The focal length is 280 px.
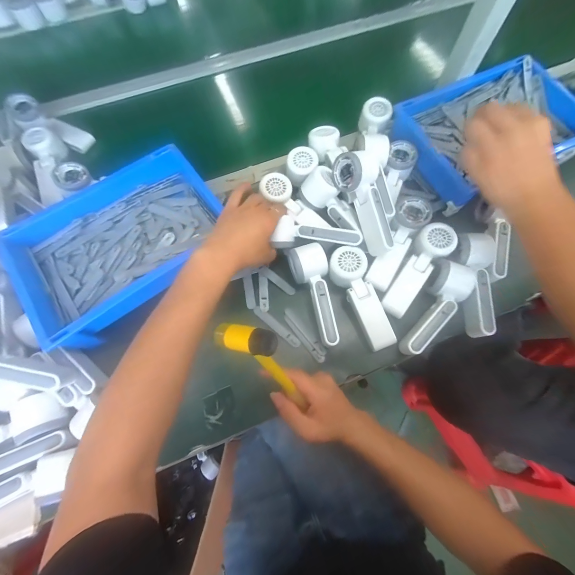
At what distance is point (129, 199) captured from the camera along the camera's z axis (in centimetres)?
46.6

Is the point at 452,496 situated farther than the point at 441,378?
No

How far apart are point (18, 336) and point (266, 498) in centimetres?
46.0

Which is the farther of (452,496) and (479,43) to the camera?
(479,43)

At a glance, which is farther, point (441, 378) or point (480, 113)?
point (441, 378)

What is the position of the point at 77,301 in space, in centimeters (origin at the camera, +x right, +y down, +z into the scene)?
(-31.3, 2.2, 41.1)

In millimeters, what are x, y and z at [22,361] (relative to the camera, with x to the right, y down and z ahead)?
(-361, 101, 375)

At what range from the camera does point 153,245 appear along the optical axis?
448 mm

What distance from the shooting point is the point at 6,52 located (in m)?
0.723

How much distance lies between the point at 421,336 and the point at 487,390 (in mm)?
201

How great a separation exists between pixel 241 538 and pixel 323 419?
0.289m

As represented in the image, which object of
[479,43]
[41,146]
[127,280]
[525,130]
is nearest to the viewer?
[525,130]

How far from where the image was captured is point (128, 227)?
45.0cm

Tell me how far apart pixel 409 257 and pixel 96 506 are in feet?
1.545

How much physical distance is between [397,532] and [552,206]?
0.482 metres

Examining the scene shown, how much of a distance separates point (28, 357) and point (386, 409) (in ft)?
3.509

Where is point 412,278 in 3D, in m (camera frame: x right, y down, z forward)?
(0.199, -0.014, 0.439)

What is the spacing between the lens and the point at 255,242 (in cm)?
36.5

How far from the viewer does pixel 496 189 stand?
344 millimetres

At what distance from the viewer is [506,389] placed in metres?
0.455

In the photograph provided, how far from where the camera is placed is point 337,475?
0.461 metres

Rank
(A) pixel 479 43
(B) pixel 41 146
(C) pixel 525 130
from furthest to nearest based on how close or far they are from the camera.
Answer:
1. (B) pixel 41 146
2. (A) pixel 479 43
3. (C) pixel 525 130

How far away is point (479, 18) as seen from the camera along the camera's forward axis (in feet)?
1.416
